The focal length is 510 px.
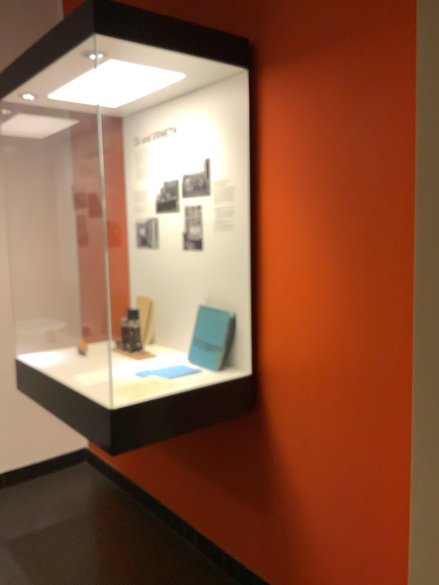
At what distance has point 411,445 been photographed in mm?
1300

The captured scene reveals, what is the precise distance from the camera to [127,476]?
281 cm

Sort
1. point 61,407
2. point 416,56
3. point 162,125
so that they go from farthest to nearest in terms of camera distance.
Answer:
1. point 162,125
2. point 61,407
3. point 416,56

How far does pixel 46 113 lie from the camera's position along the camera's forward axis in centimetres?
274

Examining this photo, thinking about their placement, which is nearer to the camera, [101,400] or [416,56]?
[416,56]

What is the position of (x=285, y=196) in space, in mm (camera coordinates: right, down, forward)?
(225, -324, 1733)

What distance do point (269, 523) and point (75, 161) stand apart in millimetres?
2210

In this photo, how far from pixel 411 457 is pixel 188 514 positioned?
139 centimetres

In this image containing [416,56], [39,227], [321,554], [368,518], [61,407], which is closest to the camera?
[416,56]

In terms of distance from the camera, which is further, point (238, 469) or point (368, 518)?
point (238, 469)

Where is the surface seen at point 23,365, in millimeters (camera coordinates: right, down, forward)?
(-814, 300, 2125)

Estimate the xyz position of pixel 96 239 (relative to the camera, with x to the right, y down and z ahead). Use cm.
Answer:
(-71, -31, 296)

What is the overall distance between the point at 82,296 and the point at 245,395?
5.23 feet

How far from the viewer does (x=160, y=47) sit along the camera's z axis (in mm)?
1557

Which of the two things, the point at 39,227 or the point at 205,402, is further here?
the point at 39,227

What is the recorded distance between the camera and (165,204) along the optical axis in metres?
2.31

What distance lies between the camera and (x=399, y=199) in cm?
140

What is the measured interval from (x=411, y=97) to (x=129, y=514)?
231cm

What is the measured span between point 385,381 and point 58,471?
2.32 metres

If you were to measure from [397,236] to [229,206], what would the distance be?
2.32 feet

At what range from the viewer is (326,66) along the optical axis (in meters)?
1.55

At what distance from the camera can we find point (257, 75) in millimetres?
1778

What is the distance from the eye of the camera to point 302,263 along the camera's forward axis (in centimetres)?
170
